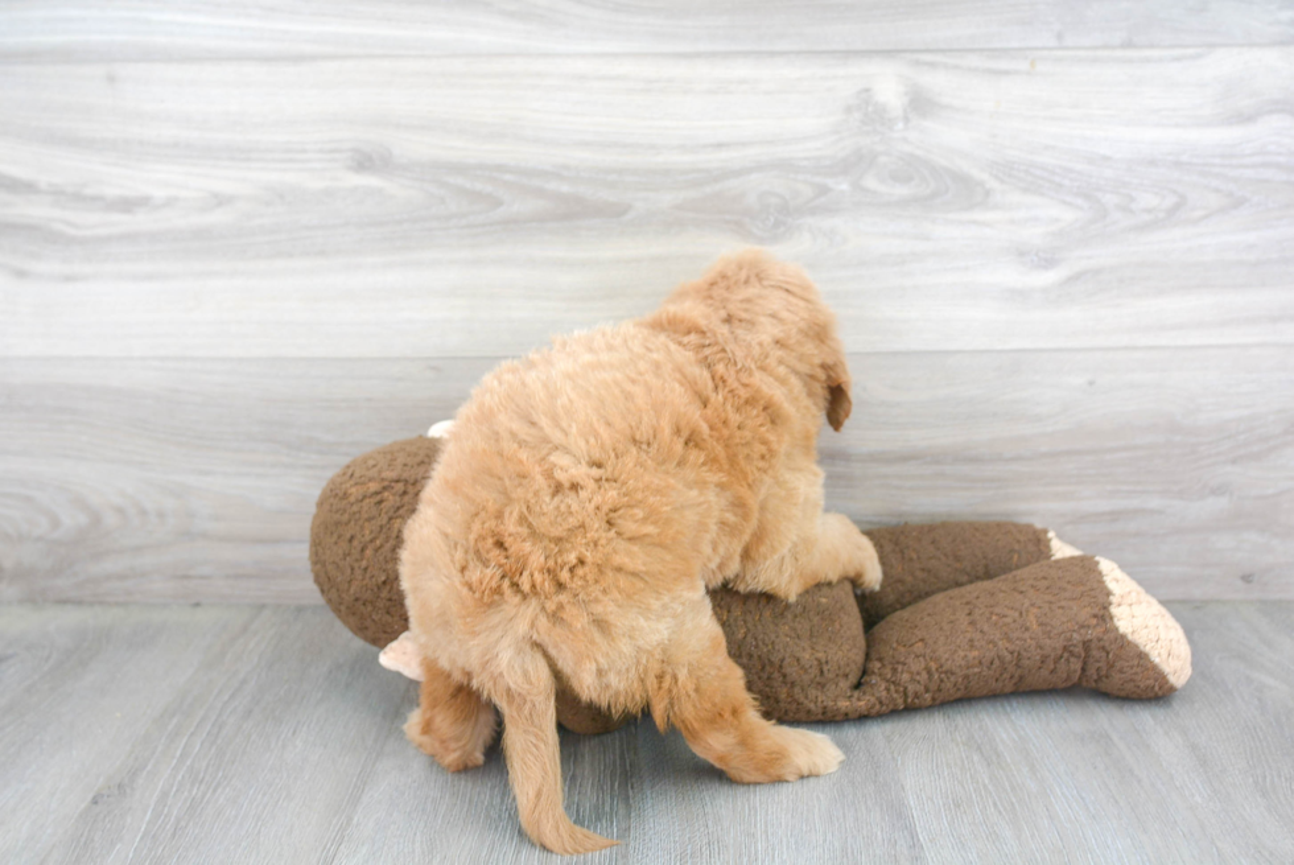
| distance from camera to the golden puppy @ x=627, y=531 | 64.1 cm |
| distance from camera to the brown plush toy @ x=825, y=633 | 75.6 cm |
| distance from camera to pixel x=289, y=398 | 89.9 cm |
